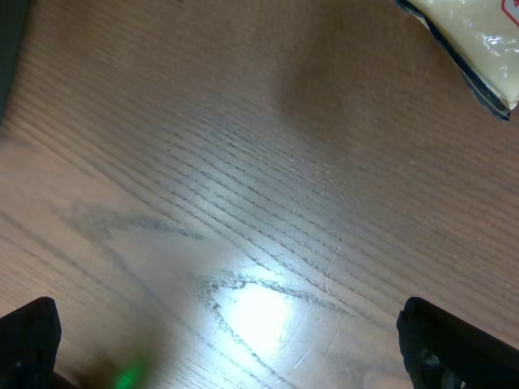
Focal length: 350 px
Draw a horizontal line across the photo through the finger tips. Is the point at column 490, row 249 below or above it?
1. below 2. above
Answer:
2
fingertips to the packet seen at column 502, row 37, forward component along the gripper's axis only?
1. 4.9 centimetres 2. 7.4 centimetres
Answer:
2
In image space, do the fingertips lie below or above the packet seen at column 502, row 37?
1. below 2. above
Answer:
1
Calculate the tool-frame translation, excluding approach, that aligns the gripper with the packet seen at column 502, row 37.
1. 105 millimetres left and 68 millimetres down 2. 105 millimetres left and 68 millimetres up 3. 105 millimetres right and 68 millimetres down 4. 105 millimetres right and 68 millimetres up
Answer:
4
